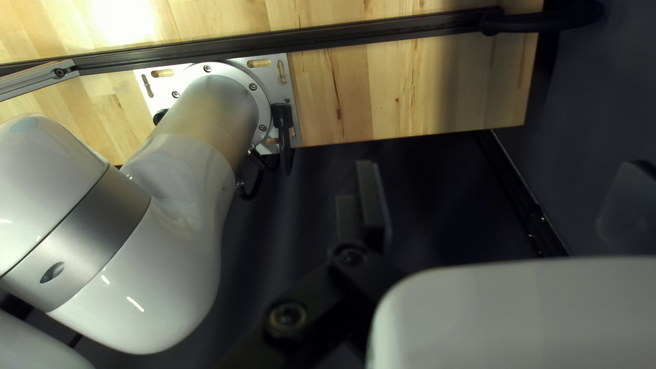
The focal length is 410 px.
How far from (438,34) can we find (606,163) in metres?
0.253

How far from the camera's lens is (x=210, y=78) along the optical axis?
450 millimetres

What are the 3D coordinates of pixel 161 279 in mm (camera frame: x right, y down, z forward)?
(-110, 63, 267)

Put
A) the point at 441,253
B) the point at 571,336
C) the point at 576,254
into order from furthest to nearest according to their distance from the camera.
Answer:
1. the point at 441,253
2. the point at 576,254
3. the point at 571,336

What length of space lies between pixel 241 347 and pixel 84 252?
0.656ft

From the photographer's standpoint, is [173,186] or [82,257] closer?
[82,257]

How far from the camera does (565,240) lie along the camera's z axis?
1.908 feet

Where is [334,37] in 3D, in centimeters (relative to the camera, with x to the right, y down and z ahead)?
(0.8, -16.4, 45.2)

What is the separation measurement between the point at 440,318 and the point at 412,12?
43.5 cm

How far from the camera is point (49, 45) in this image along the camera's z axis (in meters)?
0.476

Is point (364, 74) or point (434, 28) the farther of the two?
point (364, 74)

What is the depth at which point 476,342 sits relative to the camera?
0.215 ft

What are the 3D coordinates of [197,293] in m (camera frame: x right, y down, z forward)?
(-0.092, 0.076, 0.286)

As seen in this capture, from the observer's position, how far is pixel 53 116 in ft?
1.738

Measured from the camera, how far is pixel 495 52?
1.527ft

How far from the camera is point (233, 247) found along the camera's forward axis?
733mm

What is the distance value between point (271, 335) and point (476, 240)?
638 mm

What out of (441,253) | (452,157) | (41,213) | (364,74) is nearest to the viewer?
(41,213)

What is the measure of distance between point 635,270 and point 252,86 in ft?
1.475

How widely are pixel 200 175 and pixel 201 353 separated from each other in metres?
0.366

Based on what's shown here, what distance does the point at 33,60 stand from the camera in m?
0.485

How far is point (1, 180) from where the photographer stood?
0.723 ft

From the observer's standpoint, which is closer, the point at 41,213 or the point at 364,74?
the point at 41,213
